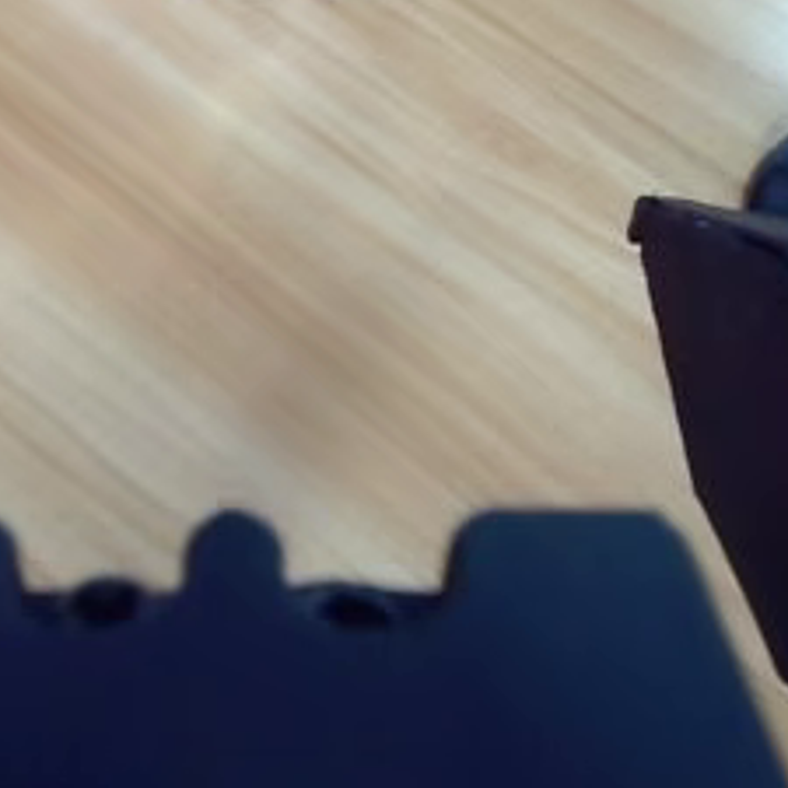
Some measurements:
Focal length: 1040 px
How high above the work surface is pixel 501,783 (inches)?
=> 11.4 inches
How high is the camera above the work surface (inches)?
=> 13.4 inches
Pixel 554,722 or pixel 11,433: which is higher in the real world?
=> Pixel 554,722
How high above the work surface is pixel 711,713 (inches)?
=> 11.3 inches
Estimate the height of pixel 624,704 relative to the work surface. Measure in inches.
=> 11.3 inches
